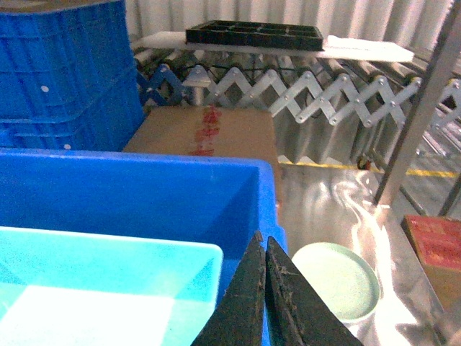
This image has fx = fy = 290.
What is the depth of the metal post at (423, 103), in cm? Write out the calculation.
Physical span ~ 4.5 cm
Edge pixels: (415, 100), (434, 108)
Span in pixels = sqrt((434 - 415)**2 + (108 - 100)**2) = 21 px
Depth = focal length * physical span / span in pixels = 290 * 4.5 / 21 = 62.1 cm
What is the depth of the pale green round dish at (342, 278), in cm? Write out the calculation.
Physical span ~ 19.6 cm
Edge pixels: (315, 243), (370, 314)
Span in pixels = sqrt((370 - 315)**2 + (314 - 243)**2) = 90 px
Depth = focal length * physical span / span in pixels = 290 * 19.6 / 90 = 63.2 cm
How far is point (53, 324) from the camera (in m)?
0.362
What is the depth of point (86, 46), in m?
0.533
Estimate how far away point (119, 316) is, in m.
0.370
